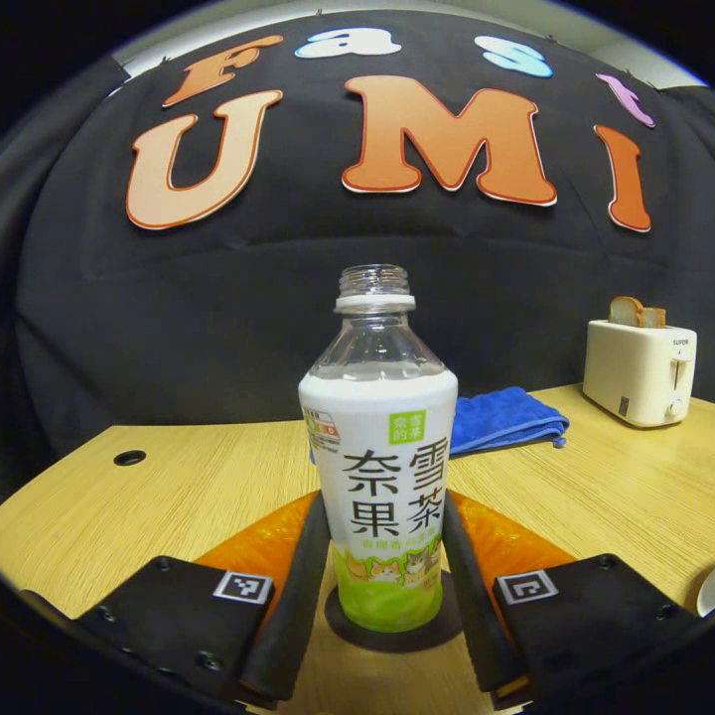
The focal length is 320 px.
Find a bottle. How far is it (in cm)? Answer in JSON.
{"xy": [376, 385], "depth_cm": 10.1}
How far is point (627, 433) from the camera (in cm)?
38.0
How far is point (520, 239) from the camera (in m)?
0.503
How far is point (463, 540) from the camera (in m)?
0.099
